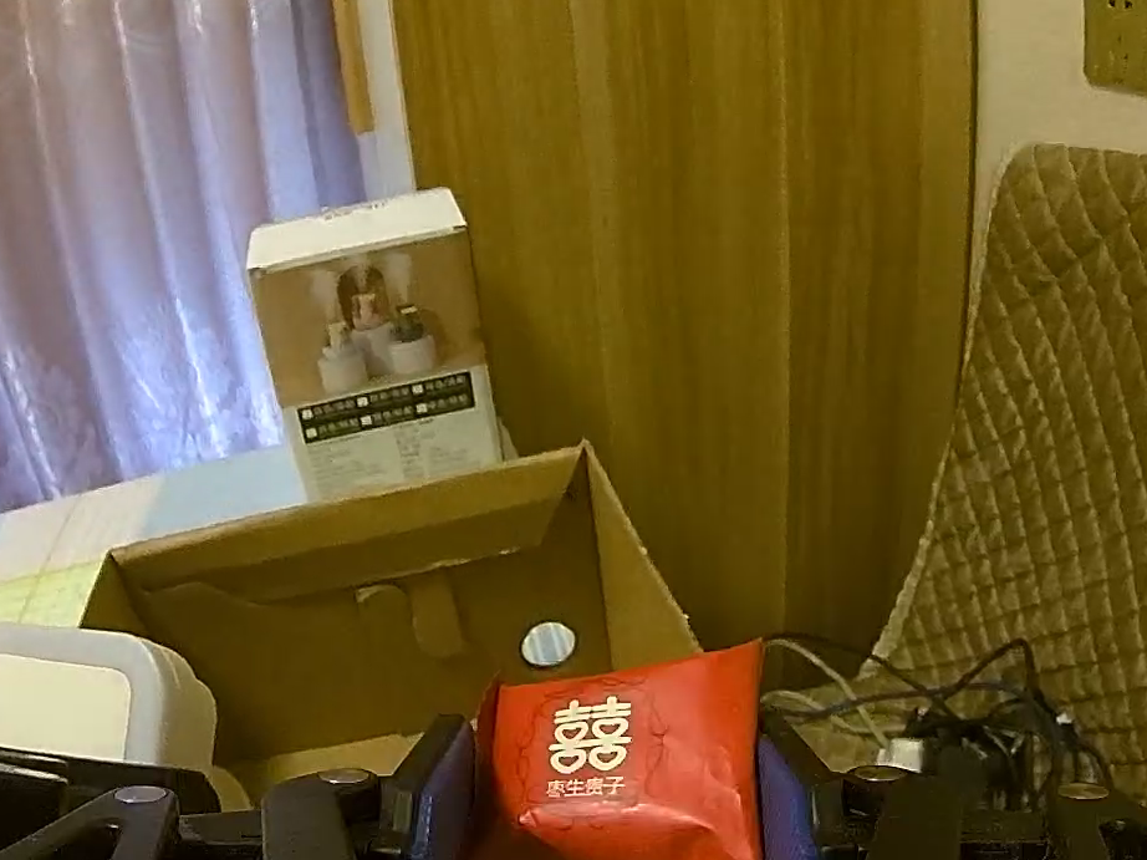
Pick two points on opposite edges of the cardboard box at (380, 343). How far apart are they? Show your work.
True span ≈ 12.8 cm
Edge pixels: (270, 366), (479, 324)
Span in the image = √((479 - 270)² + (366 - 324)²) = 213 px
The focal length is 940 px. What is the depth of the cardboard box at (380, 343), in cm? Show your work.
Depth = focal length · true span / span in the image = 940 · 12.8 / 213 = 56.5 cm
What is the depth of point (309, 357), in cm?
52.8
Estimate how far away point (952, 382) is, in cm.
89.3
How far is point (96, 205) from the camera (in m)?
1.284
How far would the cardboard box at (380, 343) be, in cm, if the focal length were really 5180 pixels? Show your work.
Depth = focal length · true span / span in the image = 5180 · 12.8 / 213 = 311.3 cm
